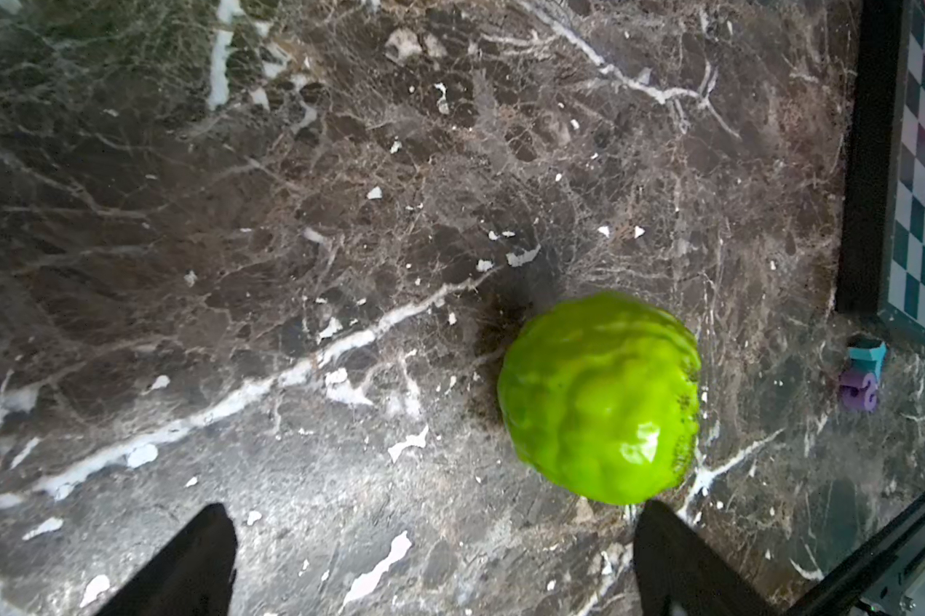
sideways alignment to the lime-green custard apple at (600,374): Right 5.6 centimetres.
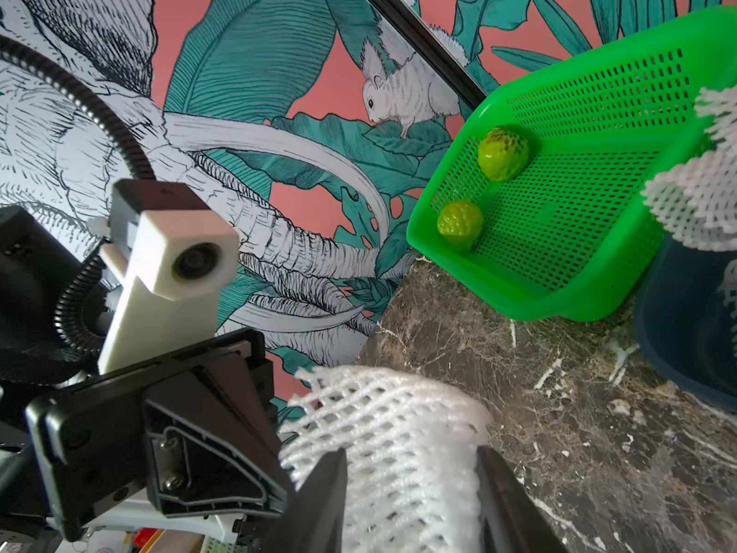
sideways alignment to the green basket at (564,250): Right 18.3 centimetres.
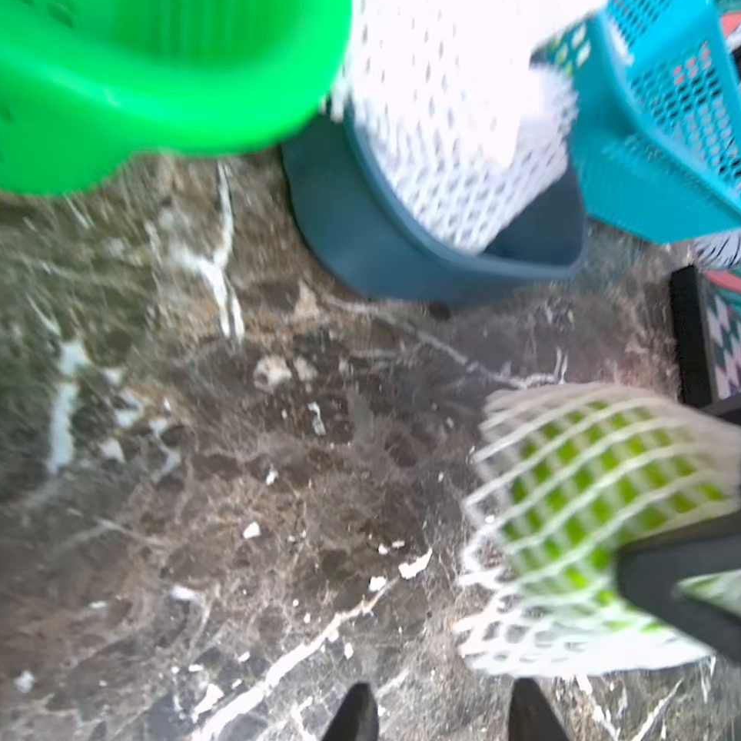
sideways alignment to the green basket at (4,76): Left 6.9 centimetres.
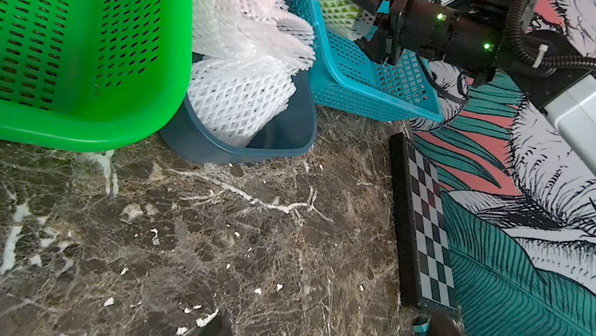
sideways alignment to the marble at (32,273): Left 17.9 centimetres.
